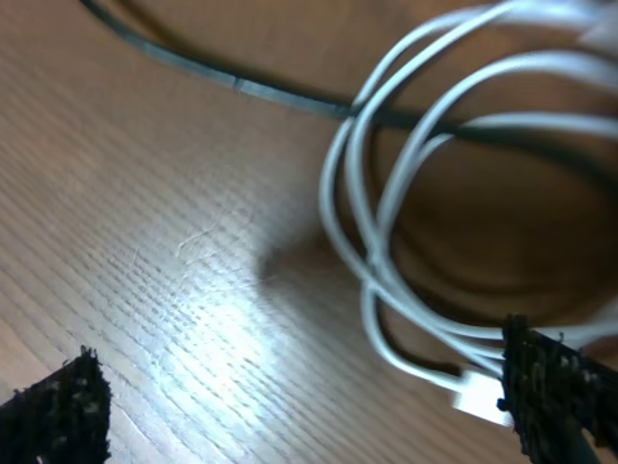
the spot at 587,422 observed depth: 7.0 centimetres.
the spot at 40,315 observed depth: 16.0 centimetres.
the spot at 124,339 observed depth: 15.4 centimetres.
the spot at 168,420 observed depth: 15.4 centimetres.
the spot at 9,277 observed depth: 16.0 centimetres.
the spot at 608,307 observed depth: 12.4 centimetres.
